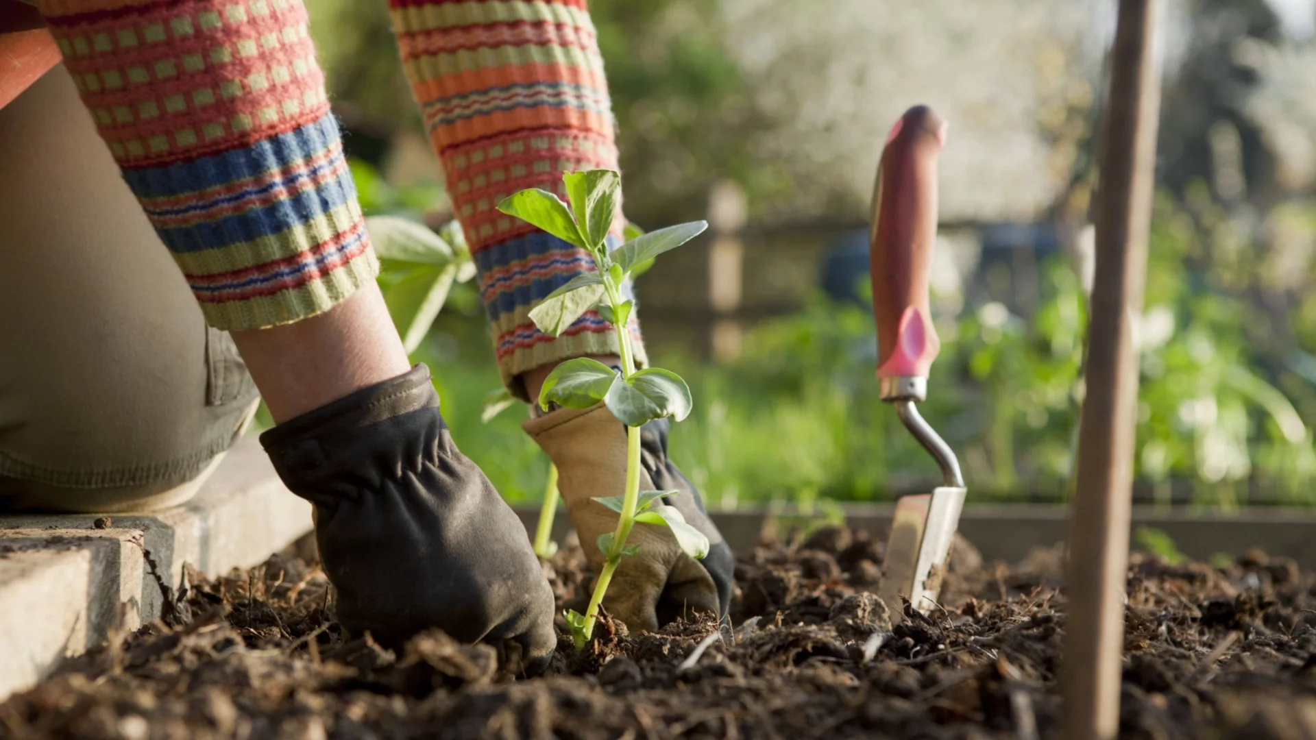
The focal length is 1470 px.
Give me the range from the camera to the green seedling near 598,375. Roughly is fine. Say it as you would aloud.
sixty-three centimetres
The green seedling near 598,375, length end to end? Roughly is fine. Say it as you would aloud.
twenty centimetres
Which is further into the scene, the pair of gardening gloves or the garden trowel?
the garden trowel
